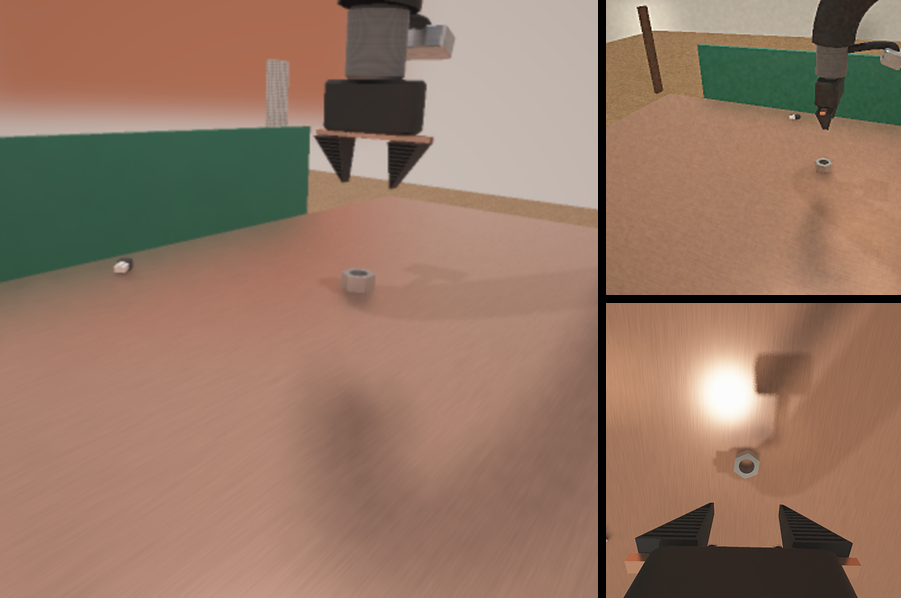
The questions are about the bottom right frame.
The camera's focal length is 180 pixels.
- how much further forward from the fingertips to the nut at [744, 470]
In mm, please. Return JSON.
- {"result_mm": 102}
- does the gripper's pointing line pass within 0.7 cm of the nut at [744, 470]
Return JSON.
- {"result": false}
